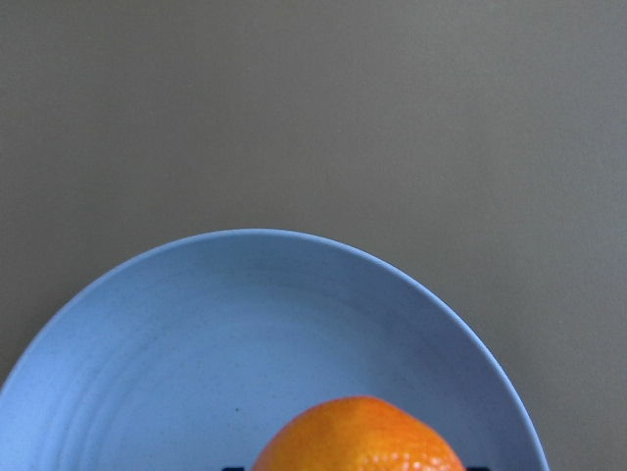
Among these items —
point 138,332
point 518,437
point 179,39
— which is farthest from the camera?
point 179,39

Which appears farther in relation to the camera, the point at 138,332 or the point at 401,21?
the point at 401,21

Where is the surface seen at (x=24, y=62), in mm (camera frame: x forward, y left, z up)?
(271, 174, 103)

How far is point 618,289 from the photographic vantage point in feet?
0.679

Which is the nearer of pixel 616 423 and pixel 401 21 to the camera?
pixel 616 423

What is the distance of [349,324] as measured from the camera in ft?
0.697

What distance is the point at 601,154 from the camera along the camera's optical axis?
21.9 cm

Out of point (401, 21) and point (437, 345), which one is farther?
point (401, 21)

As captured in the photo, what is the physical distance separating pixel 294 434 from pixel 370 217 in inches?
4.83

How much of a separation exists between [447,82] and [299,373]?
0.165 m

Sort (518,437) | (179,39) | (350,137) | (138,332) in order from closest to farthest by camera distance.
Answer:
1. (518,437)
2. (138,332)
3. (350,137)
4. (179,39)

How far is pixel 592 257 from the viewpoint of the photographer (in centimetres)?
21.1

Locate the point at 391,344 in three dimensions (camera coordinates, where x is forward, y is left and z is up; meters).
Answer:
(0.208, -0.036, -0.051)

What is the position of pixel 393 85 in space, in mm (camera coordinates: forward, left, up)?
(240, -42, 78)

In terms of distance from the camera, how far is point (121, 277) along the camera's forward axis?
200 mm

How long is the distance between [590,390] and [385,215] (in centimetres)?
12.1

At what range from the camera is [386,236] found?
227 millimetres

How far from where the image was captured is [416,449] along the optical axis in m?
0.122

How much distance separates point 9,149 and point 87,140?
0.162 ft

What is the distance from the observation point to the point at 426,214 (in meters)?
0.226

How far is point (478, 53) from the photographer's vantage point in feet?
0.776

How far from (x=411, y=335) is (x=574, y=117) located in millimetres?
135

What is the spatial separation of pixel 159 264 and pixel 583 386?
7.82 inches
